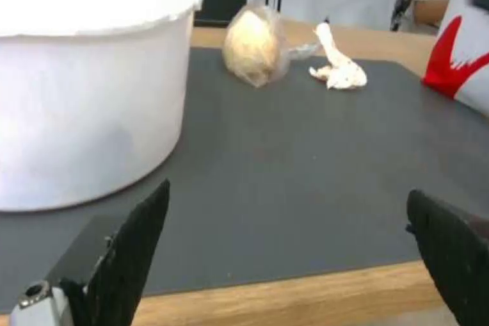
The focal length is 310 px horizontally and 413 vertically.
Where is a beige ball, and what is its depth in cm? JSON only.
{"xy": [251, 43], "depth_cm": 40.0}
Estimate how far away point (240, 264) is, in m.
0.19
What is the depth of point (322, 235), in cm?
21.7
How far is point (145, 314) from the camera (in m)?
0.16
